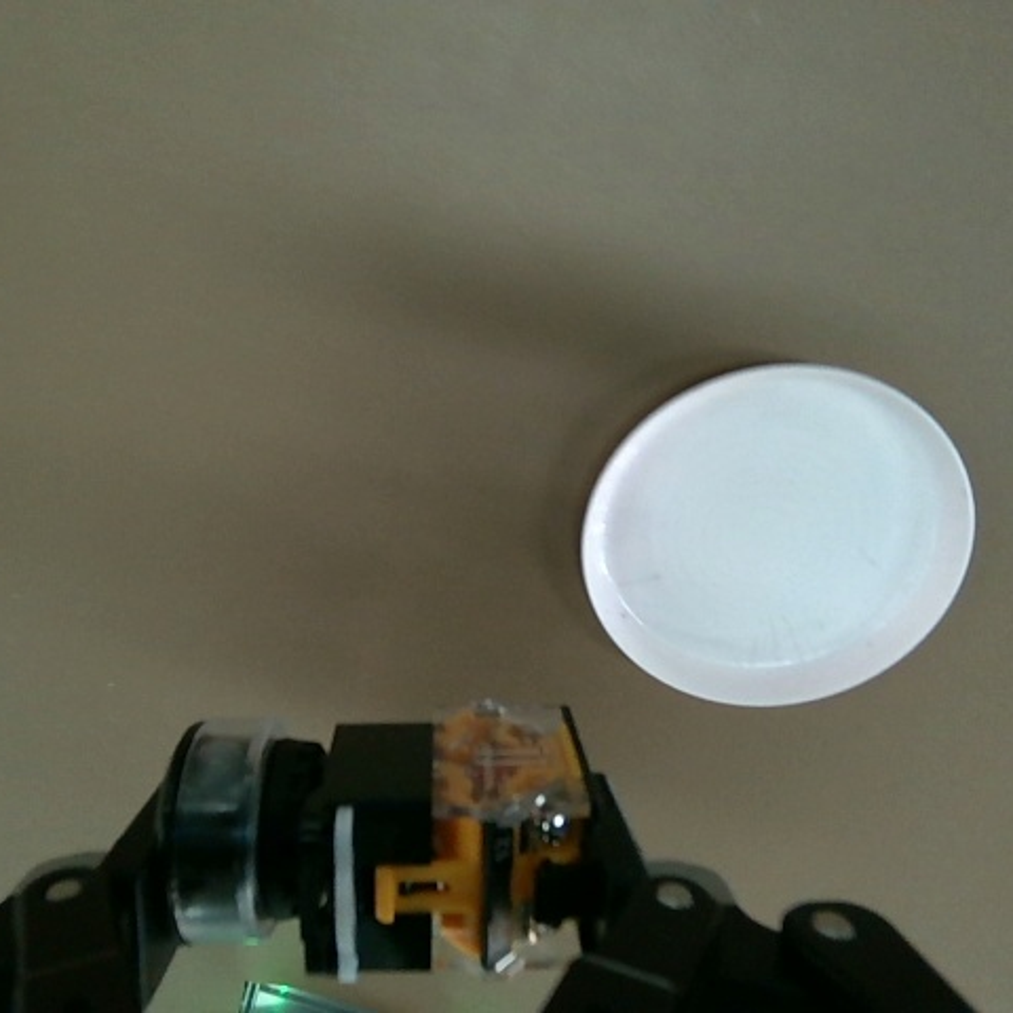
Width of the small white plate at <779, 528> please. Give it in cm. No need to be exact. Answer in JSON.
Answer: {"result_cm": 18}
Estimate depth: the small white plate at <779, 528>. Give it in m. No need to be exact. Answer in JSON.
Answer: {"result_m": 0.41}
